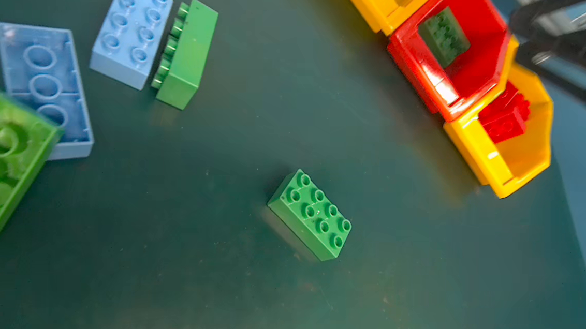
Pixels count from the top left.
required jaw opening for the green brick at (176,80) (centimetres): 2.6
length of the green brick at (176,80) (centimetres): 6.9
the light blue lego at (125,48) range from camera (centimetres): 21.2
